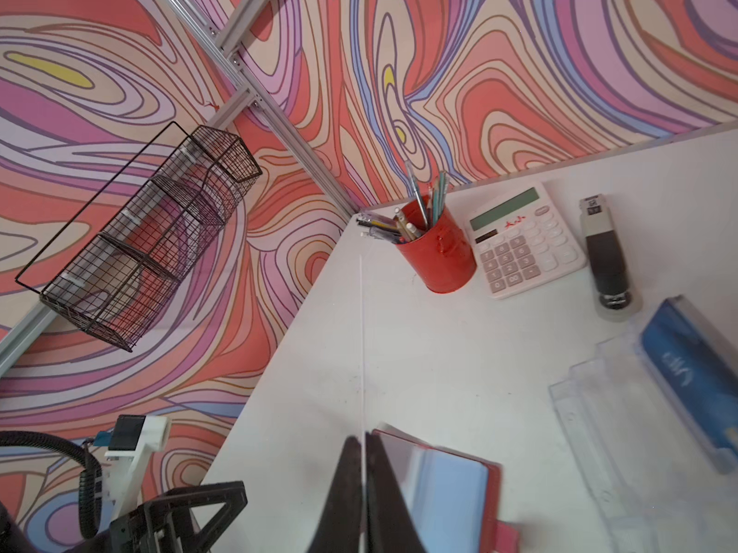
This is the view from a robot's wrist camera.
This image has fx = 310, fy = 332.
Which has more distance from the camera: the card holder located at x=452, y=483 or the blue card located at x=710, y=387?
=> the card holder
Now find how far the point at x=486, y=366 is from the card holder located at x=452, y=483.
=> roughly 5.0 in
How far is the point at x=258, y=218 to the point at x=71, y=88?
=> roughly 14.5 in
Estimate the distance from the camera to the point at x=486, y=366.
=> roughly 15.1 in
